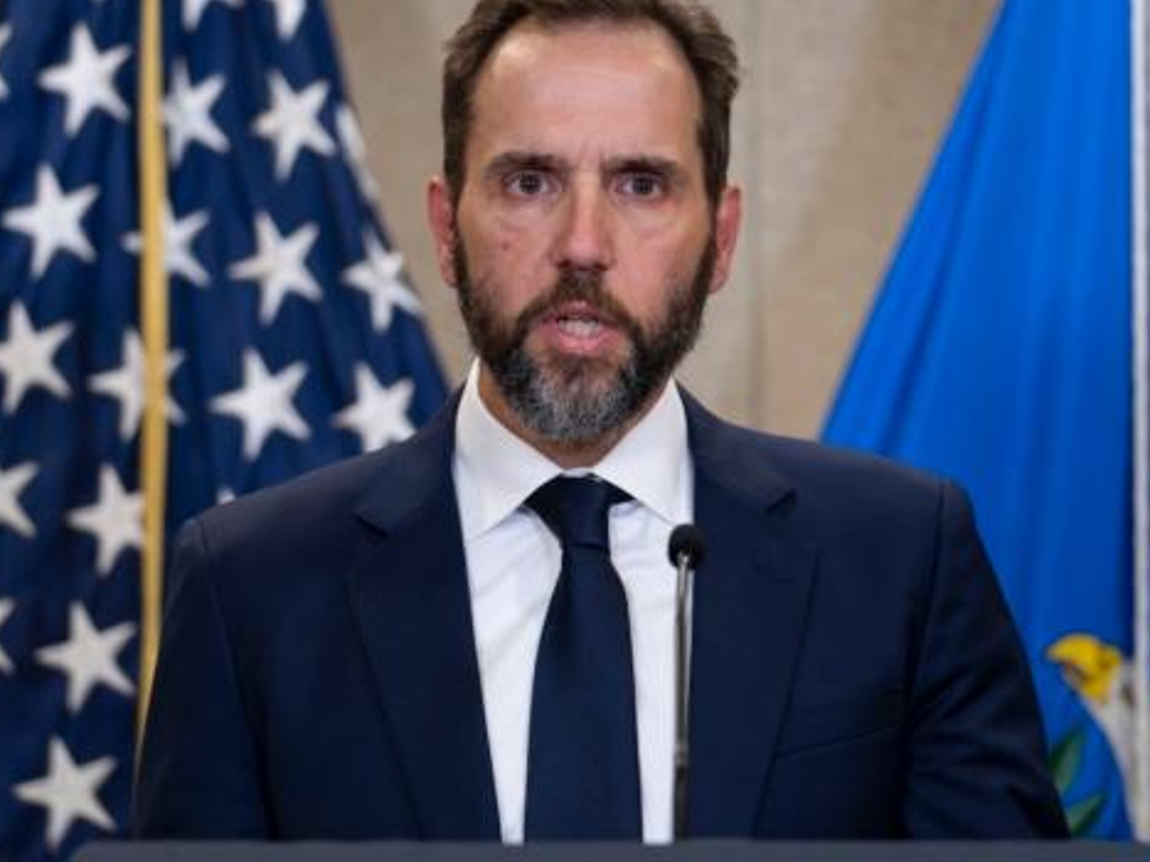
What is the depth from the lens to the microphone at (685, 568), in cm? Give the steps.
Edges: (685, 524), (685, 833)
Actual size parallel to the image plane ~ 21.5 cm
Apparent size = 833 - 524 = 309 px
Focal length ~ 4260 px
Depth = focal length * actual size / apparent size = 4260 * 21.5 / 309 = 296.4 cm
